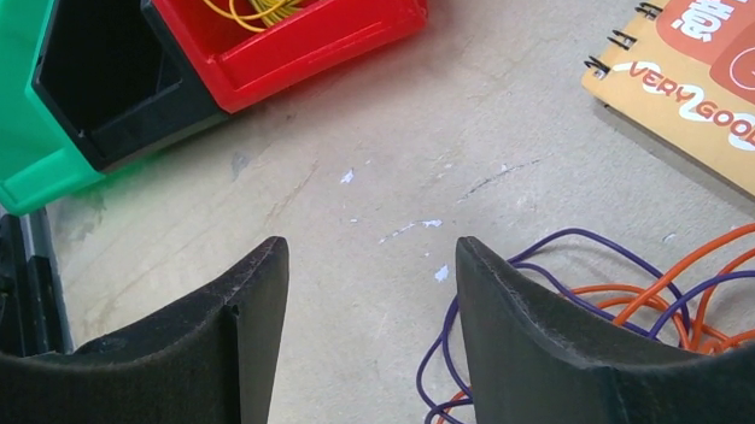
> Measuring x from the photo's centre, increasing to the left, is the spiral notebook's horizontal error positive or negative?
negative
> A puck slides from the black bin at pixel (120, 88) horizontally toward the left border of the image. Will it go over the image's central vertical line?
no
